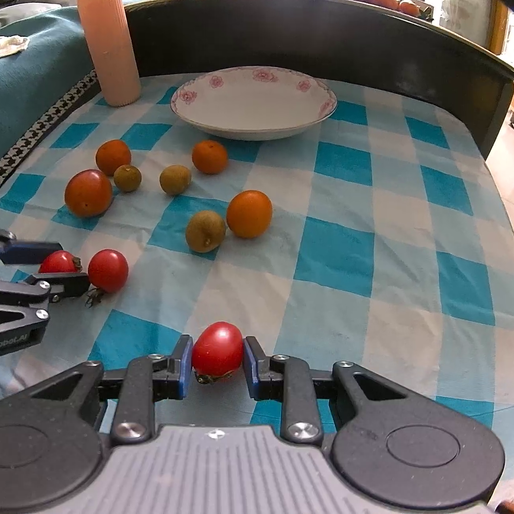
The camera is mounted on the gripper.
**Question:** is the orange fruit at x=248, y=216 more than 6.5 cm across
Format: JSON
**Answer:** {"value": false}

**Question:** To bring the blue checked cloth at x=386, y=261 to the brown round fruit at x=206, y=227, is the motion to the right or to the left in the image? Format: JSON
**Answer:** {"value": "left"}

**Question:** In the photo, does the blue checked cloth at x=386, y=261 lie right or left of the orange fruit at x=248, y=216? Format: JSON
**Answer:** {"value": "right"}

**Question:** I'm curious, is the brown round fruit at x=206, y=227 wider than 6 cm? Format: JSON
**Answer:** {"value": false}

